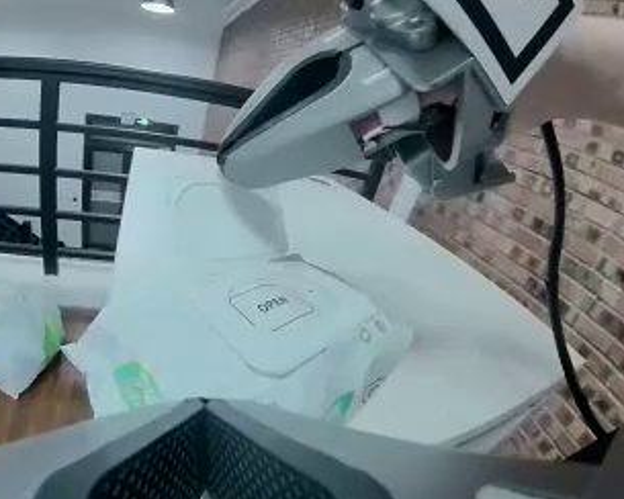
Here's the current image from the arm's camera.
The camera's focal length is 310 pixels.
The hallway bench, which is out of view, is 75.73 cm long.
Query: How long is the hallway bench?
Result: 75.73 cm
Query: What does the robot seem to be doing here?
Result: Handling the lid of a wipes-style package
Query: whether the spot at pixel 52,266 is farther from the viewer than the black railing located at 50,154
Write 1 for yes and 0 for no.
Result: 1
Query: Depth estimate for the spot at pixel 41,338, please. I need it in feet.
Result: 2.3 feet
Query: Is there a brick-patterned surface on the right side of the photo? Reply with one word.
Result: Yes
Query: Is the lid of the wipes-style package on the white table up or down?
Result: The lid is up, flipped back from the package.
